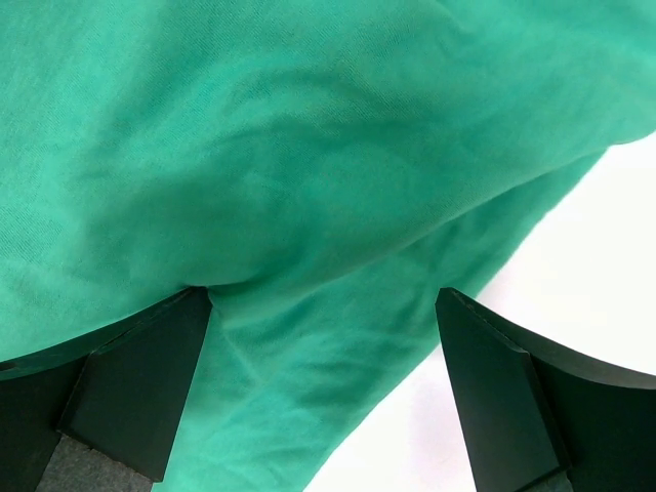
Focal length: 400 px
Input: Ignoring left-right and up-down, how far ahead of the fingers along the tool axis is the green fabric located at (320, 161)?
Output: Approx. 0.026 m
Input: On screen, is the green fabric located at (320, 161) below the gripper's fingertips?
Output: No
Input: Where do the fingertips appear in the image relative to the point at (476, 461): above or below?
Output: Above
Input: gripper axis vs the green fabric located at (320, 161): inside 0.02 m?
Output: No
